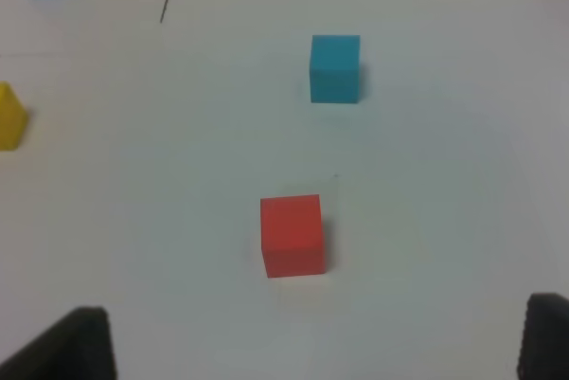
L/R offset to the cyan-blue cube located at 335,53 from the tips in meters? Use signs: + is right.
0.035

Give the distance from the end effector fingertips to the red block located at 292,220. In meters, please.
0.252

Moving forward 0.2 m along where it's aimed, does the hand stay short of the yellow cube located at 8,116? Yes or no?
yes

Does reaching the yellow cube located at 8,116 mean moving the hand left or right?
left

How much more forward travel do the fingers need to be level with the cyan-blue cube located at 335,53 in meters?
0.375

